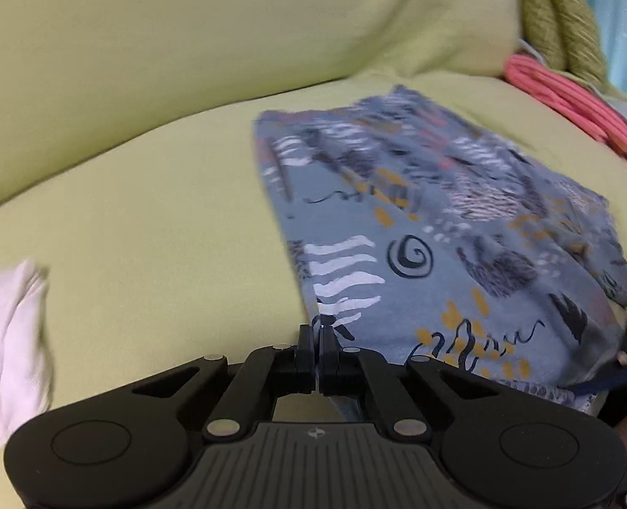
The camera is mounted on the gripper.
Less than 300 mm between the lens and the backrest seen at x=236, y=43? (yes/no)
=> no
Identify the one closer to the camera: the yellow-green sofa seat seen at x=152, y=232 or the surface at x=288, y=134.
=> the yellow-green sofa seat seen at x=152, y=232
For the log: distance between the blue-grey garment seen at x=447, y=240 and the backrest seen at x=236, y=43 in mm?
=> about 391 mm
